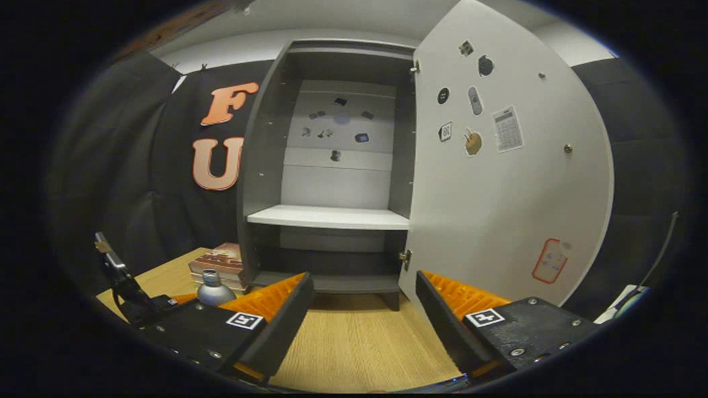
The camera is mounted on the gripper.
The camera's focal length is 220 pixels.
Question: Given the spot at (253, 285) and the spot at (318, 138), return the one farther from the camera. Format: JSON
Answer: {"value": "spot at (318, 138)"}

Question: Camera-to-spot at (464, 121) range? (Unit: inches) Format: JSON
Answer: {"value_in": 9.0}

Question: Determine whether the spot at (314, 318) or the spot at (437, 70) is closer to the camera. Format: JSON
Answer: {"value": "spot at (437, 70)"}

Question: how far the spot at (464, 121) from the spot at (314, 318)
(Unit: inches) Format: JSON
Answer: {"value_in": 22.5}

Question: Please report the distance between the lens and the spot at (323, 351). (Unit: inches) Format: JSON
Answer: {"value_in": 13.8}

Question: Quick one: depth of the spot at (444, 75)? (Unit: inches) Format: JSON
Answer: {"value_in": 10.5}

